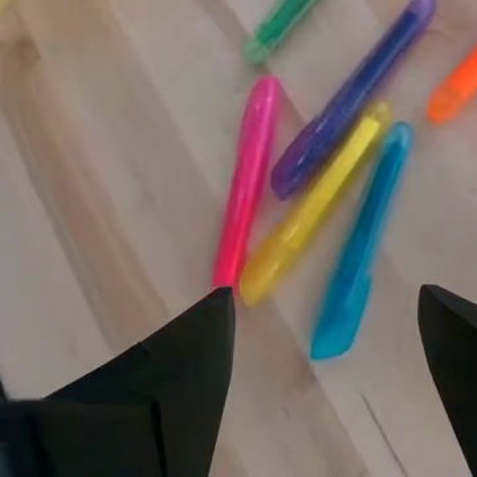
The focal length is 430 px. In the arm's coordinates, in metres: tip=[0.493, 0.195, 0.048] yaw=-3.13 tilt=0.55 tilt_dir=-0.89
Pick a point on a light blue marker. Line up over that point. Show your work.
Light blue marker: at (345, 304)
Going straight down, the gripper lands at: (370, 297)
Gap right in the image ≈ -0.008 m
Gap up in the image ≈ -0.003 m
Image right, in the arm's axes = (cos(yaw), sin(yaw)) = (cos(-3.13), sin(-3.13)) = (-1.000, -0.012)
Image up, in the arm's axes = (-sin(yaw), cos(yaw)) = (0.012, -1.000)
Move = gap right × image right + gap up × image up = -0.008 × (-1.000, -0.012) + (-0.003) × (0.012, -1.000) = (0.008, 0.003) m
Target = tip + move = (0.493, 0.195) + (0.008, 0.003) = (0.501, 0.198) m
Length of the move = √(0.008² + 0.003²) = 0.009 m
Already lined up (within 0.02 m)? 0.009 < 0.02, so yes
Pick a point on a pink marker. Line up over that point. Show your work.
Pink marker: at (263, 105)
Going straight down, the gripper lands at: (370, 297)
Gap right in the image ≈ -0.041 m
Gap up in the image ≈ 0.073 m
Image right, in the arm's axes = (cos(yaw), sin(yaw)) = (cos(-3.13), sin(-3.13)) = (-1.000, -0.012)
Image up, in the arm's axes = (-sin(yaw), cos(yaw)) = (0.012, -1.000)
Move = gap right × image right + gap up × image up = -0.041 × (-1.000, -0.012) + 0.073 × (0.012, -1.000) = (0.042, -0.073) m
Target = tip + move = (0.493, 0.195) + (0.042, -0.073) = (0.535, 0.122) m
Length of the move = √(0.042² + (-0.073)²) = 0.084 m
Already lined up (within 0.02 m)? 0.084 ≥ 0.02, so no
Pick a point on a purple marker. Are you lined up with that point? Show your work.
Purple marker: at (316, 143)
Going straight down, the gripper lands at: (370, 297)
Gap right in the image ≈ -0.019 m
Gap up in the image ≈ 0.056 m
Image right, in the arm's axes = (cos(yaw), sin(yaw)) = (cos(-3.13), sin(-3.13)) = (-1.000, -0.012)
Image up, in the arm's axes = (-sin(yaw), cos(yaw)) = (0.012, -1.000)
Move = gap right × image right + gap up × image up = -0.019 × (-1.000, -0.012) + 0.056 × (0.012, -1.000) = (0.020, -0.056) m
Target = tip + move = (0.493, 0.195) + (0.020, -0.056) = (0.513, 0.139) m
Length of the move = √(0.020² + (-0.056)²) = 0.059 m
Lined up (within 0.02 m)? 0.059 ≥ 0.02, so no
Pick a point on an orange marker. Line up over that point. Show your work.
Orange marker: at (445, 107)
Going straight down, the gripper lands at: (370, 297)
Gap right in the image ≈ 0.026 m
Gap up in the image ≈ 0.066 m
Image right, in the arm's axes = (cos(yaw), sin(yaw)) = (cos(-3.13), sin(-3.13)) = (-1.000, -0.012)
Image up, in the arm's axes = (-sin(yaw), cos(yaw)) = (0.012, -1.000)
Move = gap right × image right + gap up × image up = 0.026 × (-1.000, -0.012) + 0.066 × (0.012, -1.000) = (-0.025, -0.066) m
Target = tip + move = (0.493, 0.195) + (-0.025, -0.066) = (0.468, 0.129) m
Length of the move = √((-0.025)² + (-0.066)²) = 0.071 m
Already lined up (within 0.02 m)? 0.071 ≥ 0.02, so no
